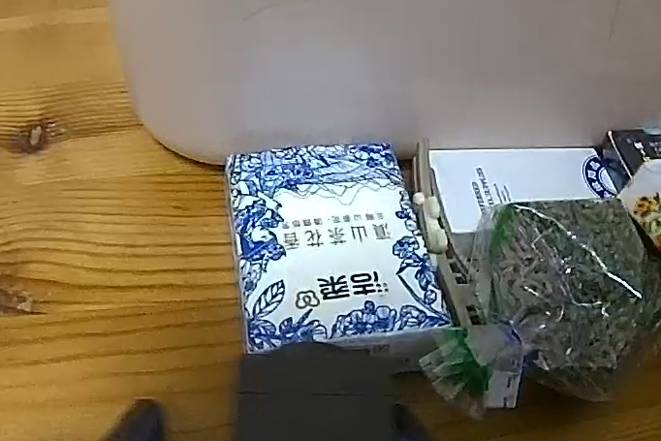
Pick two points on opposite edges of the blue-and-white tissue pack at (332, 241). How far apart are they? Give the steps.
Real size: about 4.7 cm
Opposite edges: (234, 254), (419, 231)
Size in pixels = sqrt((419 - 234)^2 + (254 - 231)^2) = 186 px
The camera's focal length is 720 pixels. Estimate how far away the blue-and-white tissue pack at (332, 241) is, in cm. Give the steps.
Depth = focal length * real size / size in pixels = 720 * 4.7 / 186 = 18.2 cm
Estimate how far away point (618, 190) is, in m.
0.205
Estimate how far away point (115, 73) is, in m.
0.251
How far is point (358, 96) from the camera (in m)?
0.196
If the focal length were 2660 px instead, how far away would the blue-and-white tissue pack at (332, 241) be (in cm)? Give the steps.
Depth = focal length * real size / size in pixels = 2660 * 4.7 / 186 = 67.2 cm
